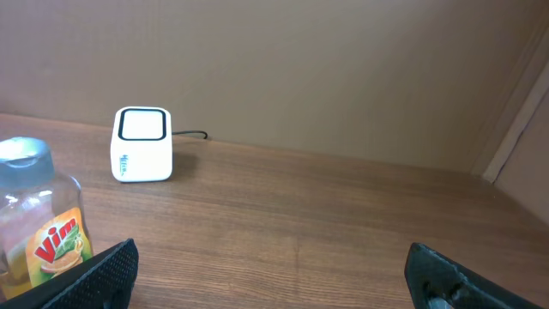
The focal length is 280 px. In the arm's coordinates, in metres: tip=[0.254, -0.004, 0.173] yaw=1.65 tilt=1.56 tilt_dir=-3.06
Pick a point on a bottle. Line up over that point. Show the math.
Bottle: pixel (45, 236)
Spot straight below the gripper: below the picture
Error right in the picture ≈ -0.152 m
Error up in the picture ≈ 0.081 m
Picture right, in the arm's axes = (cos(yaw), sin(yaw)) = (cos(1.65), sin(1.65)) = (-0.079, 0.997)
Picture up, in the arm's axes = (-sin(yaw), cos(yaw)) = (-0.997, -0.079)
Move = error right · picture right + error up · picture up = -0.152 · (-0.079, 0.997) + 0.081 · (-0.997, -0.079) = (-0.069, -0.158) m
Target = tip + move = (0.254, -0.004) + (-0.069, -0.158) = (0.185, -0.162) m
Length of the move = √((-0.069)² + (-0.158)²) = 0.172 m
Lined up already (within 0.02 m)? 0.172 ≥ 0.02, so no
